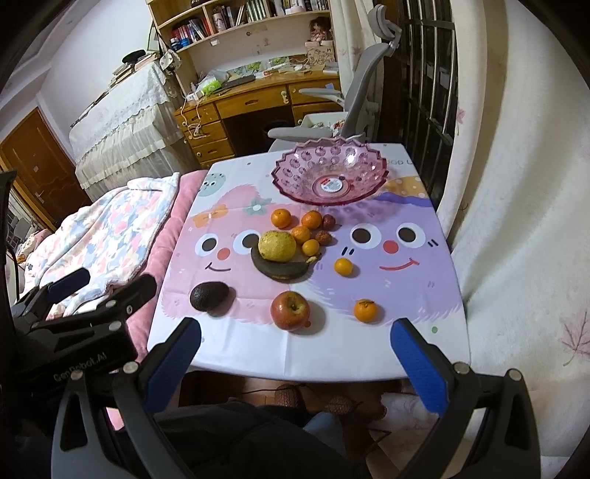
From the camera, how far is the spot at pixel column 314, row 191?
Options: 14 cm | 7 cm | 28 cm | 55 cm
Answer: 55 cm
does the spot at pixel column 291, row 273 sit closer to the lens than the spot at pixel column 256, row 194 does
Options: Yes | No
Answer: Yes
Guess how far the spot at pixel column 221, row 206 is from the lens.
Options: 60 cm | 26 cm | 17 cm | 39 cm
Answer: 60 cm
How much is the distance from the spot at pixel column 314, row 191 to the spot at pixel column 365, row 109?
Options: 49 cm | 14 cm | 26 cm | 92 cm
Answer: 49 cm
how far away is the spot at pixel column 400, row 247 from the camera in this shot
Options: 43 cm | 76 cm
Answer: 43 cm
